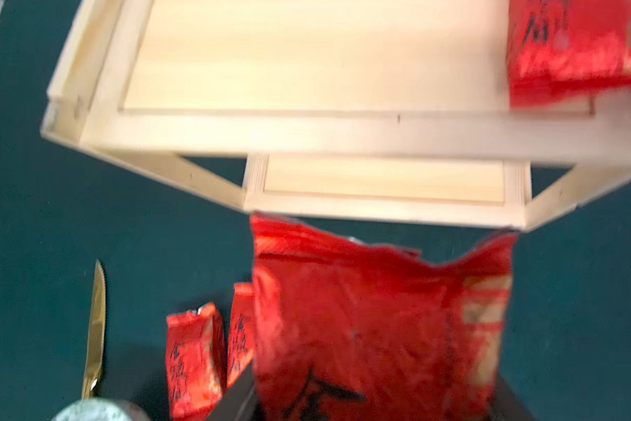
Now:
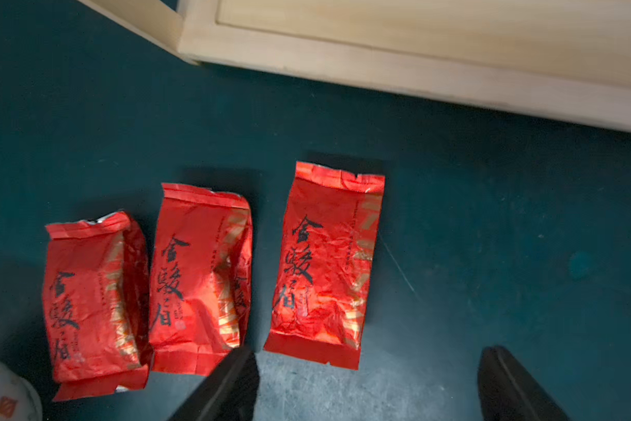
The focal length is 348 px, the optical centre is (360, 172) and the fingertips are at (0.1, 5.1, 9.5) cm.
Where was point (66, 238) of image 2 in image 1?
[177, 324]
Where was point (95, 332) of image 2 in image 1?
[197, 379]
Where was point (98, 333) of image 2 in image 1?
[199, 380]
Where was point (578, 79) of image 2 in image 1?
[455, 202]
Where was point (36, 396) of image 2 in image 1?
out of view
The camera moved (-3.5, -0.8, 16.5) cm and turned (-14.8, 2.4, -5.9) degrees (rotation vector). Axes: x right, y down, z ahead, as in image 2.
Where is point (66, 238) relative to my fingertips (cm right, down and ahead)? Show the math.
Match in image 1: (177, 324)
Lens distortion: small
Corrected for the turn = (177, 324) rotated by (14.8, -2.4, 5.9) degrees = (162, 209)
Parallax in x = 162 - 66 = 96 px
Pixels from centre = 162 - 360 = -198 px
Depth = (focal length * move right - pixels from centre * move ahead) / parallax = (348 * (-3.5) - (-198) * 16.5) / 96 = (-1218 - (-3267)) / 96 = 2049 / 96 = 21.3 cm
Right of the camera ~ -18.1 cm
Down from the camera ~ 3.8 cm
Offset = (right, down, depth) - fingertips = (-18.1, 3.8, 21.3) - (0.1, 5.1, 9.5) = (-18.2, -1.3, 11.8) cm
Between the fingers? no
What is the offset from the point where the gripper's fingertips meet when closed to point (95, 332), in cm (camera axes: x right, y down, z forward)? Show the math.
Match in image 1: (197, 379)
Lens distortion: small
Corrected for the turn = (197, 379) rotated by (14.8, -2.4, 5.9) degrees = (182, 258)
Parallax in x = 182 - 95 = 87 px
Pixels from centre = 182 - 360 = -178 px
Depth = (focal length * move right - pixels from centre * move ahead) / parallax = (348 * (-3.5) - (-178) * 16.5) / 87 = (-1218 - (-2937)) / 87 = 1719 / 87 = 19.8 cm
Right of the camera ~ -15.2 cm
Down from the camera ~ 8.5 cm
Offset = (right, down, depth) - fingertips = (-15.2, 8.5, 19.8) - (0.1, 5.1, 9.5) = (-15.3, 3.4, 10.3) cm
Between the fingers? no
